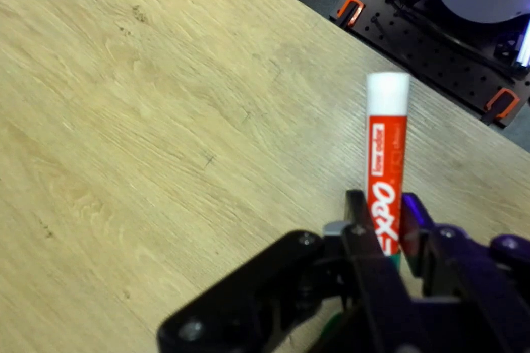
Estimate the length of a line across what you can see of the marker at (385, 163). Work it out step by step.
True size ≈ 1.6 cm
Edges: (367, 162), (403, 164)
Apparent size = √((403 − 367)² + (164 − 162)²) = 36 px
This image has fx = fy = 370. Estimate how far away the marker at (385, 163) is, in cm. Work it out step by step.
Depth = focal length × true size ÷ apparent size = 370 × 1.6 ÷ 36 = 16.4 cm
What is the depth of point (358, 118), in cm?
37.8
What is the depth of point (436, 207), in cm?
36.1
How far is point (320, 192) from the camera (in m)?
0.381
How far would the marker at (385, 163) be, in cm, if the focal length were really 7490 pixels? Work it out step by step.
Depth = focal length × true size ÷ apparent size = 7490 × 1.6 ÷ 36 = 332.9 cm
